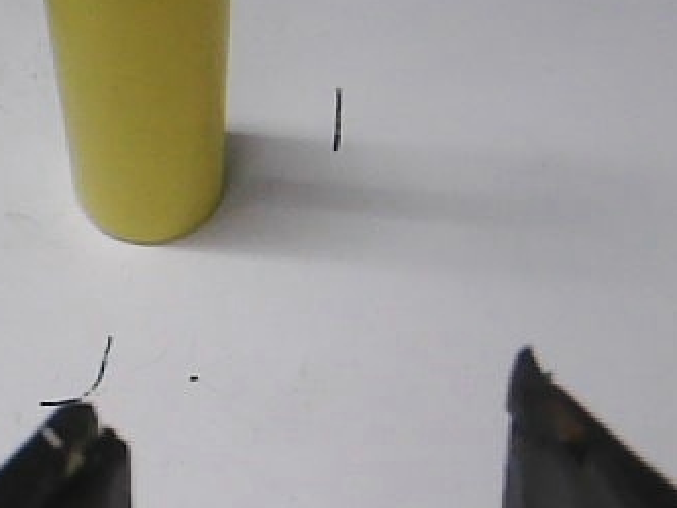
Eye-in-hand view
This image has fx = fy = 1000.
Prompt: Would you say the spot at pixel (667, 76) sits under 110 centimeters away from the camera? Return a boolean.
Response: true

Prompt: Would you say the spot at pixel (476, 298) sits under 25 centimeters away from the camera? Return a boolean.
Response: false

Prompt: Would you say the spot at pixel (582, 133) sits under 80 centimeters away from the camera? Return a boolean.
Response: true

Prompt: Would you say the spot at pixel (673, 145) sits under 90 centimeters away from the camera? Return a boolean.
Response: true

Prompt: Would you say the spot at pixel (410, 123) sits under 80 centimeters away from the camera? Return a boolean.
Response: true

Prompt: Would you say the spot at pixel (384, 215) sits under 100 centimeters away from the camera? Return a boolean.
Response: true

